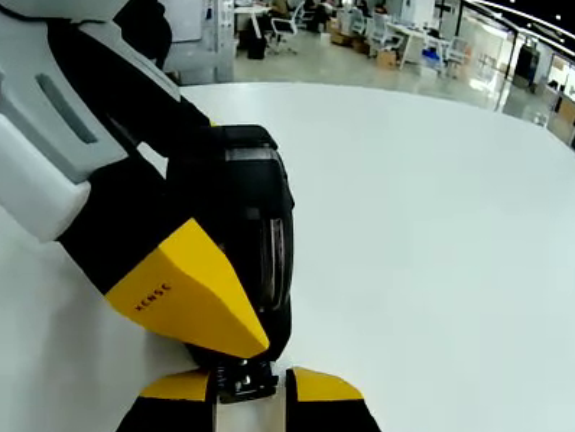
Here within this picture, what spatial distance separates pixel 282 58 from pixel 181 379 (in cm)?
411.6

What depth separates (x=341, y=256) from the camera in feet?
0.600

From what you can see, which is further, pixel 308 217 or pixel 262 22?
pixel 262 22

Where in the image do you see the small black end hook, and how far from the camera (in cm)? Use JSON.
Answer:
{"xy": [244, 382], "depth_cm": 11.0}

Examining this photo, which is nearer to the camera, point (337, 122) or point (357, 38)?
point (337, 122)

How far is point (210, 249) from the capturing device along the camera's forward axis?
79mm

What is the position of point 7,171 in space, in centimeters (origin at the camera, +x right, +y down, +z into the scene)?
(-5.9, -1.0, 4.5)

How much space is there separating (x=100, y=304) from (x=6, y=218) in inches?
5.52

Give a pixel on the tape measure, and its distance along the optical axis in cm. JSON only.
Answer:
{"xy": [252, 224], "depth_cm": 9.4}

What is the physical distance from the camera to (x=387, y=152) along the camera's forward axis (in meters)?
0.297

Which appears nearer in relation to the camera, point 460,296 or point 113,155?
point 113,155

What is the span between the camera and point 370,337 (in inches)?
5.65

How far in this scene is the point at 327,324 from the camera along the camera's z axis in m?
0.147

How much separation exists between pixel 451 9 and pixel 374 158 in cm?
590.9

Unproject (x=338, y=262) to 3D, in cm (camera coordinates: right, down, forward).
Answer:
(3.1, 2.7, 18.0)

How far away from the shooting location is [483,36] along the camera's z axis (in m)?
3.788

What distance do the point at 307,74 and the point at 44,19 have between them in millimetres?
3415

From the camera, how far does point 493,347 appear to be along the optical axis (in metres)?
0.141

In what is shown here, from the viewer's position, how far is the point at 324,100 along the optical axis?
1.292ft
